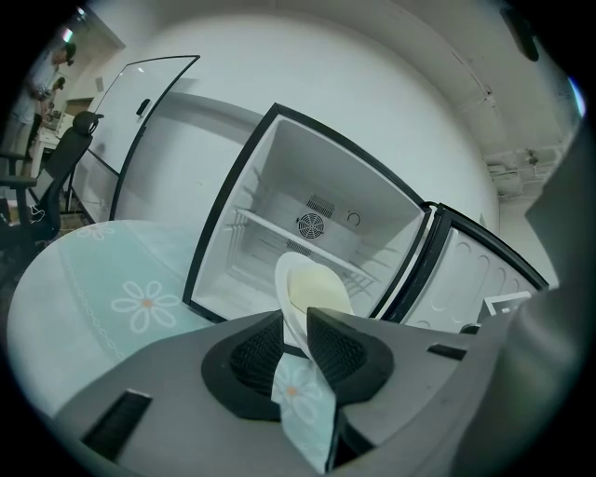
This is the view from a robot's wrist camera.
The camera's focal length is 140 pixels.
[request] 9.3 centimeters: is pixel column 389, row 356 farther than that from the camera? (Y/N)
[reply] N.
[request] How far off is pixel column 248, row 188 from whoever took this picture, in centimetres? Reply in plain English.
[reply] It's roughly 26.1 centimeters from the lens.
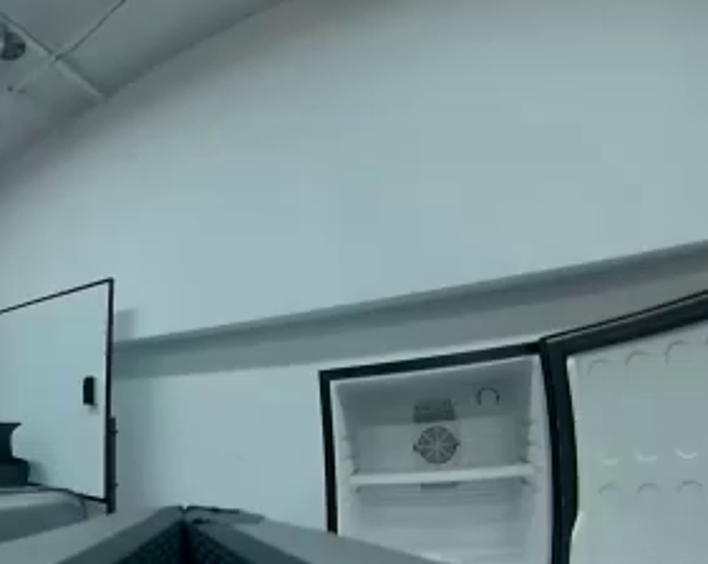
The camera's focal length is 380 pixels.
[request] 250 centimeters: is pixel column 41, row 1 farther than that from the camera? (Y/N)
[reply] N.
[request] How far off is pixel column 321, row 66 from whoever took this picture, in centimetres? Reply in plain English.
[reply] It's roughly 157.2 centimeters from the lens.
